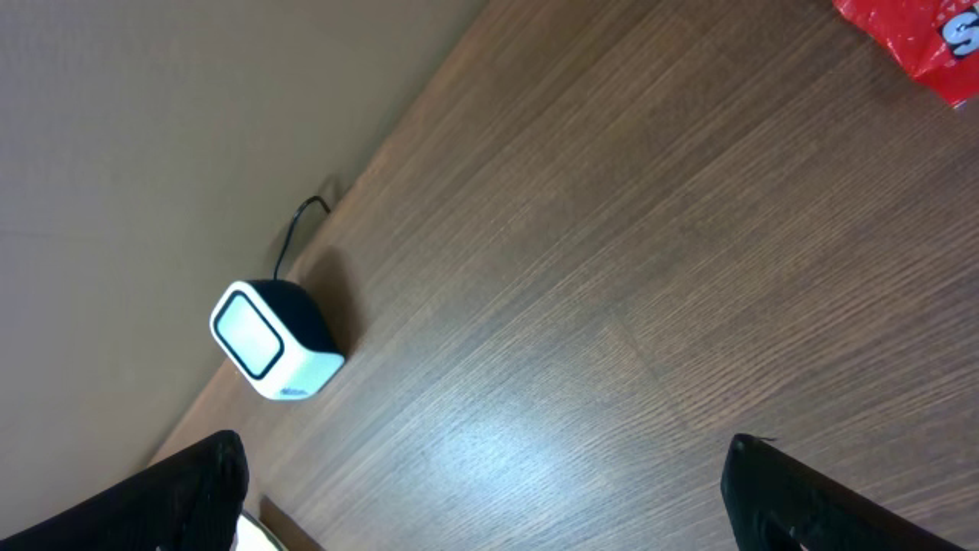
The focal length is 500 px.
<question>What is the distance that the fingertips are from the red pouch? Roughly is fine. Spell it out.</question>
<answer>Thirty-three centimetres</answer>
